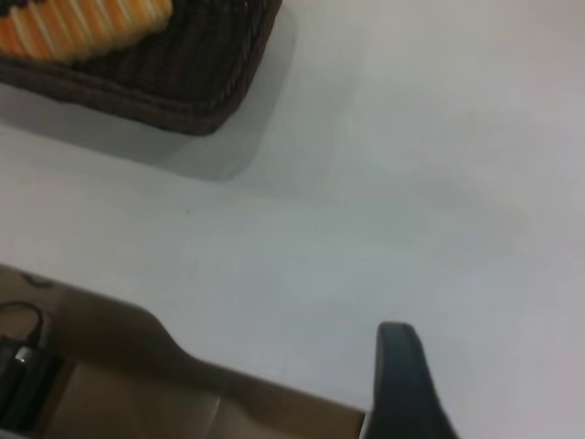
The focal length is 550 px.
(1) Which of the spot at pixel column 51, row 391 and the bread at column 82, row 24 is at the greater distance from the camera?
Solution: spot at pixel column 51, row 391
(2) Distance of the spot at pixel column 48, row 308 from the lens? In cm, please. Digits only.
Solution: 132.5
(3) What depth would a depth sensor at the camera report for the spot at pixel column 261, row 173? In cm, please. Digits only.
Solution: 47.3
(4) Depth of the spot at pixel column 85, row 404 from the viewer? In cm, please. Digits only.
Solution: 125.4
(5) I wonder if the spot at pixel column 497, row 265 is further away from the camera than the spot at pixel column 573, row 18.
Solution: No
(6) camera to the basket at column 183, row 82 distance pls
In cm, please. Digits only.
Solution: 49.3
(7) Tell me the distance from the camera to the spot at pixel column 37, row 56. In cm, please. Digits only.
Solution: 46.4
